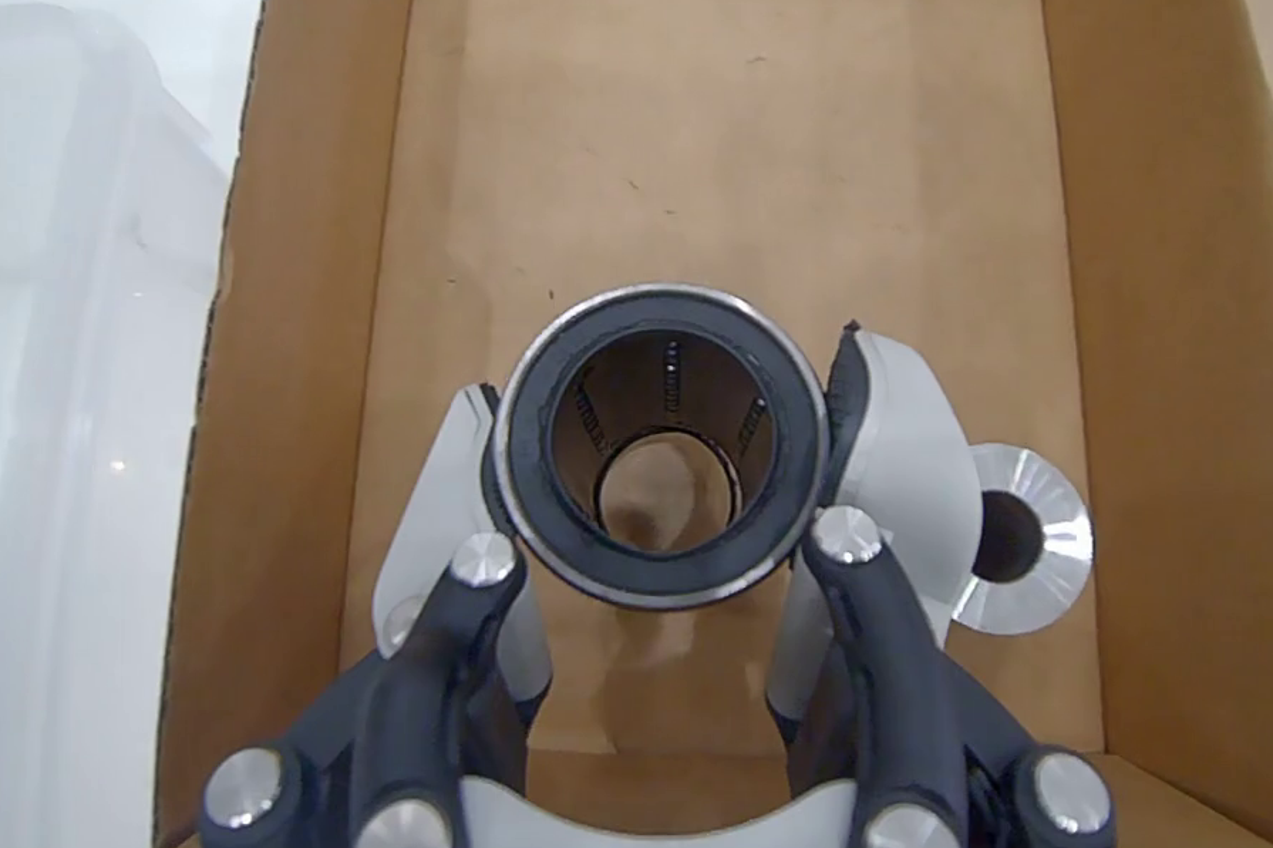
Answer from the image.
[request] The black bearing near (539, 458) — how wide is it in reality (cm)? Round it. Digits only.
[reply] 5
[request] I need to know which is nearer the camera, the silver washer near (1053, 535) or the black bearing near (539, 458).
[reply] black bearing
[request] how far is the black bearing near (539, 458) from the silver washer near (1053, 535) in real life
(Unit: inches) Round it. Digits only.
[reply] 4
